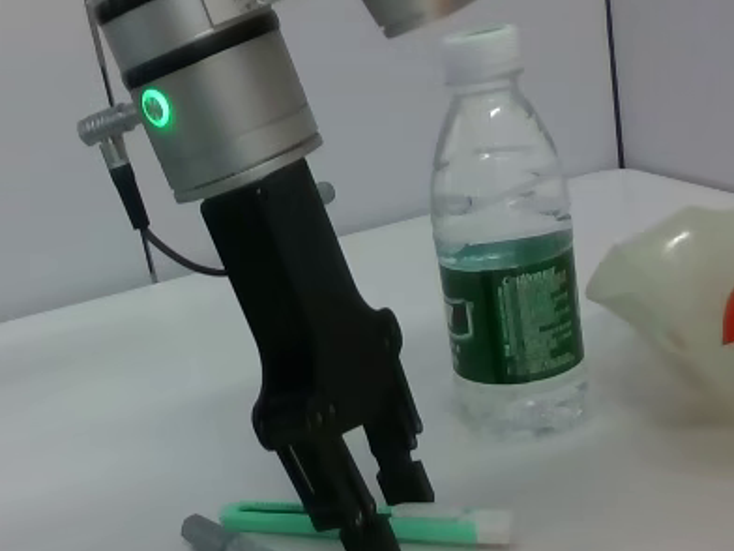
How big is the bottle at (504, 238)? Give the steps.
Physical span ≈ 17.8 cm
Edge pixels: (478, 32), (529, 435)
Span in pixels = sqrt((529 - 478)^2 + (435 - 32)^2) = 406 px
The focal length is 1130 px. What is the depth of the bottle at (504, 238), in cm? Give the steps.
Distance from the camera = focal length * physical span / span in pixels = 1130 * 17.8 / 406 = 49.5 cm
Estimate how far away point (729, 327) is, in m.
0.51
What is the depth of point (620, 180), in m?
0.90
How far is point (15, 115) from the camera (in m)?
0.82
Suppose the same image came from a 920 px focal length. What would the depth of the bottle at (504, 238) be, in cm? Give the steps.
Distance from the camera = focal length * physical span / span in pixels = 920 * 17.8 / 406 = 40.3 cm
